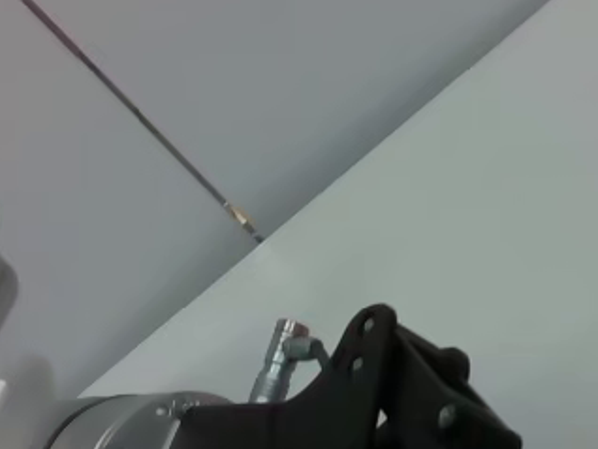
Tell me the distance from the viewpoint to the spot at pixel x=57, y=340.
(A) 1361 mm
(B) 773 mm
B

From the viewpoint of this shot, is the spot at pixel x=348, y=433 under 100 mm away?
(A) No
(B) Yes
A

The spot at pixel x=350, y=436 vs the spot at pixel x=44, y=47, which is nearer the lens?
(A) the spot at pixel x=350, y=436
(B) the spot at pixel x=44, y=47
A

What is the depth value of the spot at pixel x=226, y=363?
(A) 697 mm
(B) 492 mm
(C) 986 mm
A

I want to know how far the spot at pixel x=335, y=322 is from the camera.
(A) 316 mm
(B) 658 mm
B

